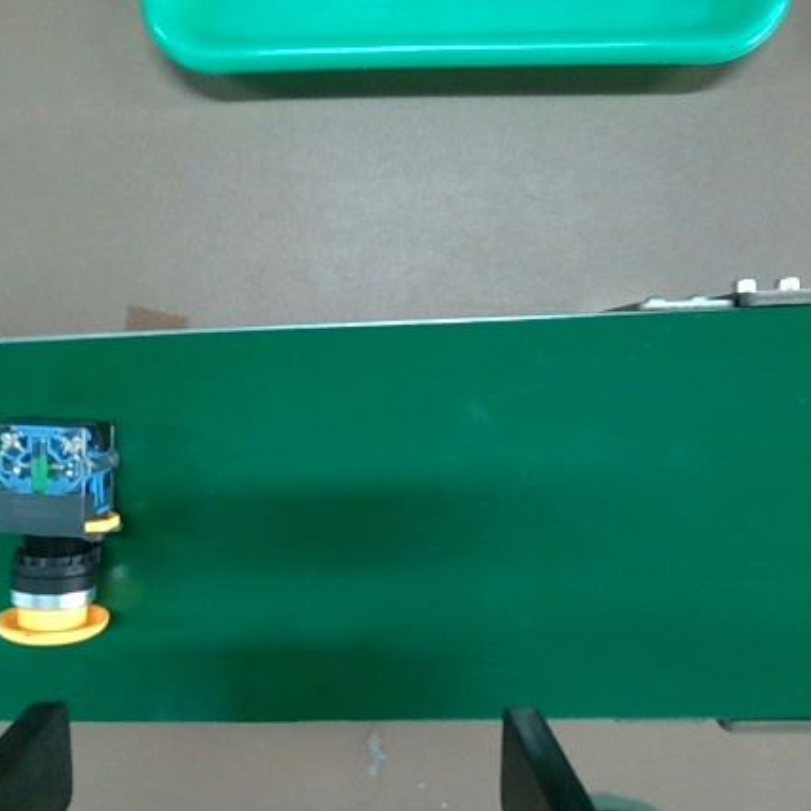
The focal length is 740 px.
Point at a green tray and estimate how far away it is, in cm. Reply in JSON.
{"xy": [211, 37], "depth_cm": 30.3}
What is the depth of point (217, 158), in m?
0.32
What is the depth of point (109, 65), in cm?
31.9
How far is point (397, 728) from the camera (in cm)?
35.0
